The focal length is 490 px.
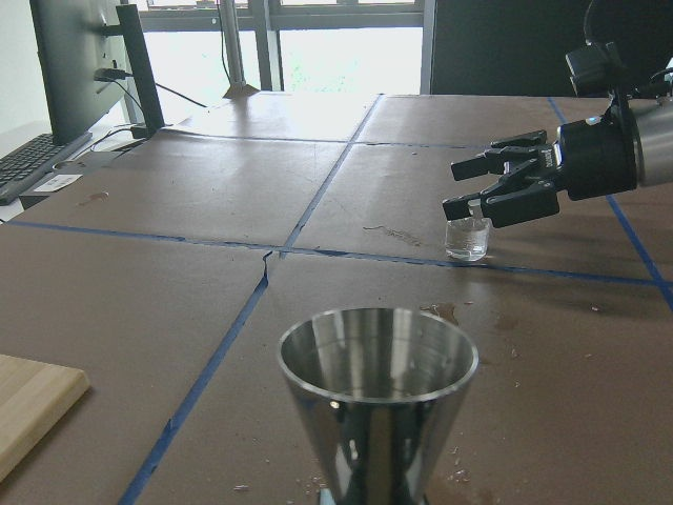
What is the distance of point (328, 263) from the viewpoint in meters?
0.547

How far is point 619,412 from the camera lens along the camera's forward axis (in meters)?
0.355

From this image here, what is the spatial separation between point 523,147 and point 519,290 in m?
0.149

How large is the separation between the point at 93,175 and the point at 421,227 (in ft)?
1.803

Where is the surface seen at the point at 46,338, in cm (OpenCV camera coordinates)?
(-26.7, 7.6, 44.9)

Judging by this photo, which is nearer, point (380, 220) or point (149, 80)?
point (380, 220)

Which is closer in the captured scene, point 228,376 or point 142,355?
point 228,376

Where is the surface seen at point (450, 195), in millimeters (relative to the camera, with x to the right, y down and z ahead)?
(161, -85, 693)

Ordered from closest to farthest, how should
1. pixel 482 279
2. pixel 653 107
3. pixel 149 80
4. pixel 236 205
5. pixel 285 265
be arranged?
pixel 653 107
pixel 482 279
pixel 285 265
pixel 236 205
pixel 149 80

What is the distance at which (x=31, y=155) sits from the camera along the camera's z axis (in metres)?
1.153

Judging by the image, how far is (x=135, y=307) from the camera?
48.5 centimetres

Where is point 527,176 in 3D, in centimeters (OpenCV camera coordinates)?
(18.4, -7.6, 47.3)

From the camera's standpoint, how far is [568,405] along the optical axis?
36.3 centimetres

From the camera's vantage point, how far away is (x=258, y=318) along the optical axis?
0.465 metres

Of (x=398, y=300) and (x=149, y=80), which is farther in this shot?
(x=149, y=80)

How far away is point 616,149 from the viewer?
1.356 ft

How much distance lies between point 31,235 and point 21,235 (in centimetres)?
1.3

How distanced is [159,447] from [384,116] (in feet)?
2.853

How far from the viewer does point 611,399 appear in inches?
14.45

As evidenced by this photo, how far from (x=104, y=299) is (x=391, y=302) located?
0.292m

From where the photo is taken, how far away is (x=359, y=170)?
783mm

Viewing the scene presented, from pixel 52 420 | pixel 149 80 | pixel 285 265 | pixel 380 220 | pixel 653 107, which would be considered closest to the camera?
pixel 52 420

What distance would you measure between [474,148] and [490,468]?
64.7 centimetres
